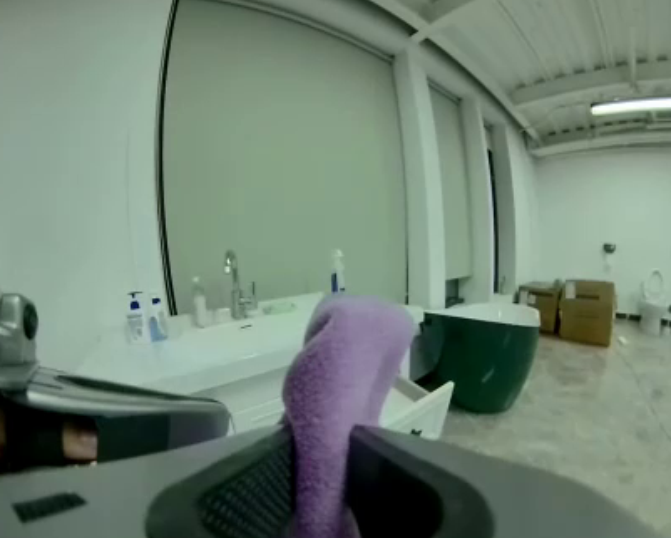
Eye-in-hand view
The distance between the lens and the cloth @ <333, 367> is 96mm.
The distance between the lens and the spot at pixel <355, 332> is 103mm.
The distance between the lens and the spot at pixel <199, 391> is 444mm.
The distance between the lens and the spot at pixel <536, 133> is 3010mm.
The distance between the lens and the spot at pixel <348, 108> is 1494mm.
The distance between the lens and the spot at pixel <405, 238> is 1821mm.
